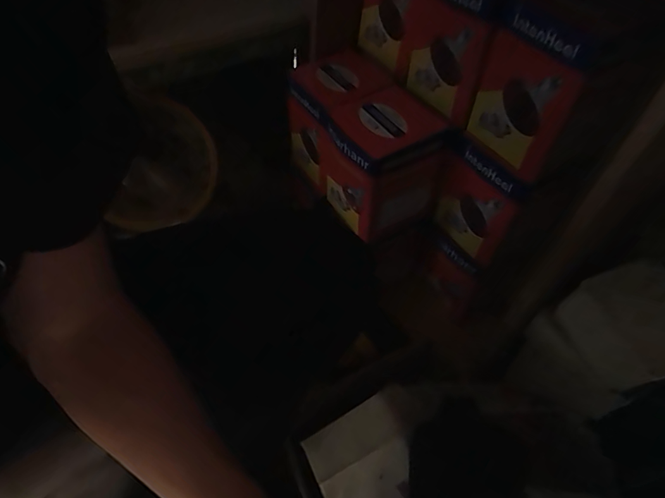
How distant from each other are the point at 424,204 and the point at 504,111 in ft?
0.70

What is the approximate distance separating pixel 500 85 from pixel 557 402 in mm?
379

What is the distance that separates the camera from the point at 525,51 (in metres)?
0.45

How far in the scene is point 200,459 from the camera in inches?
13.70

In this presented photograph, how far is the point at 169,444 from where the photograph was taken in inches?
13.43

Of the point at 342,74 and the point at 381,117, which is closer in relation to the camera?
the point at 381,117

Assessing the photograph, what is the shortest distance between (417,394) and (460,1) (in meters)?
0.44

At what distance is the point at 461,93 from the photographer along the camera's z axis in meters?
0.55

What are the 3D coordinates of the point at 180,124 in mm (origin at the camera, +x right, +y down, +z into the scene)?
(-247, -203, 703)

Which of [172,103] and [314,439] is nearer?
[314,439]

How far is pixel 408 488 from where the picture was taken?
434 mm

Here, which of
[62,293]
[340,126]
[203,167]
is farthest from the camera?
[203,167]

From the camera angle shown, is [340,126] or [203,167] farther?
[203,167]

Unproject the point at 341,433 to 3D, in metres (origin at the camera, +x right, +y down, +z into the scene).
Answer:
(0.010, 0.212, 0.502)

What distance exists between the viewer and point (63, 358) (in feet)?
1.01

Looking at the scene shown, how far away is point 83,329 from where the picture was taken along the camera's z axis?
30.8 centimetres

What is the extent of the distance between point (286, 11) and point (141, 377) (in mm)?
698

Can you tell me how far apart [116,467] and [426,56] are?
665 millimetres

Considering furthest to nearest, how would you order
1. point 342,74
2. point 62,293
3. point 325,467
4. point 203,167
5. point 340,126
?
point 203,167, point 342,74, point 340,126, point 325,467, point 62,293

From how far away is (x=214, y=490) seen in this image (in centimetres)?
34.6

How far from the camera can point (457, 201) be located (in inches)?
24.75

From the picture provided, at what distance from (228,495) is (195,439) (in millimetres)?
51

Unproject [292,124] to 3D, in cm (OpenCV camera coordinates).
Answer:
(-6.6, -20.9, 72.4)
